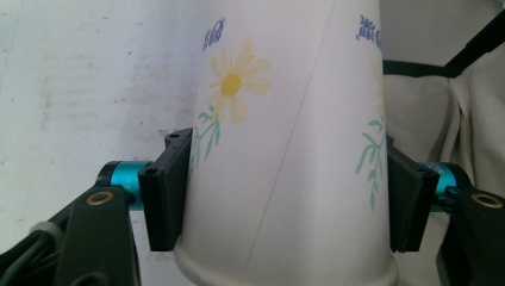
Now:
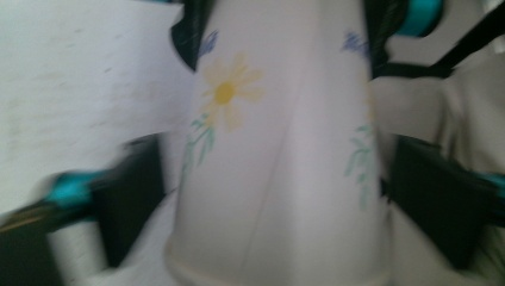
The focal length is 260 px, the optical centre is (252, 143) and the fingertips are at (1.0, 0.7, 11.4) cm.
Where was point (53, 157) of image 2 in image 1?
[79, 128]
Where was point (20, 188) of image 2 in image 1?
[50, 154]
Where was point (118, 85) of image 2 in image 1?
[138, 67]
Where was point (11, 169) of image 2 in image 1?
[43, 137]
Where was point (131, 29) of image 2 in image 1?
[152, 17]
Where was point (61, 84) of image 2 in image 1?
[88, 64]
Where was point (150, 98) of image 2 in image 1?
[167, 79]
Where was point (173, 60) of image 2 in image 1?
[188, 45]
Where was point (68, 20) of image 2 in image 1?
[96, 9]
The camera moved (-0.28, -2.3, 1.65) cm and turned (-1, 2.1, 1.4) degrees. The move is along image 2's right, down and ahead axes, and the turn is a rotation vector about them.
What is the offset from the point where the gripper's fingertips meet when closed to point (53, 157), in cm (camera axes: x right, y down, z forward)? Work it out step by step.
Match in image 1: (79, 128)
Lens distortion: small
Without the rotation = (79, 128) rotated by (1, -2.1, -1.4) degrees = (64, 127)
Parallax in y = 127 - 157 = -30 px
Pixels from centre = 127 - 143 = -16 px
Depth = (focal length × move down - pixels from centre × move ahead) / parallax = (260 × (-2.3) - (-16) × 1.65) / (-30) = (-598 - (-26.4)) / (-30) = -571.6 / (-30) = 19.1 cm
Right of the camera ≈ -14.9 cm
Down from the camera ≈ 1.1 cm
From the fingertips = (right, down, depth) - fingertips = (-14.9, 1.1, 19.1) - (1.0, 0.7, 11.4) = (-15.9, 0.4, 7.7) cm
Would closing now pinch that exact spot? no
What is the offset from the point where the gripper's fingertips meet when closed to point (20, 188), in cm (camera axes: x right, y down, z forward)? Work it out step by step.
Match in image 1: (50, 154)
Lens distortion: small
Without the rotation = (50, 154) rotated by (1, -2.1, -1.4) degrees = (35, 155)
Parallax in y = 155 - 188 = -33 px
Pixels from centre = 155 - 143 = 12 px
Depth = (focal length × move down - pixels from centre × move ahead) / parallax = (260 × (-2.3) - 12 × 1.65) / (-33) = (-598 - 19.8) / (-33) = -617.8 / (-33) = 18.7 cm
Right of the camera ≈ -16.9 cm
Down from the camera ≈ 3.3 cm
From the fingertips = (right, down, depth) - fingertips = (-16.9, 3.3, 18.7) - (1.0, 0.7, 11.4) = (-17.9, 2.6, 7.3) cm
Would closing now pinch that exact spot? no
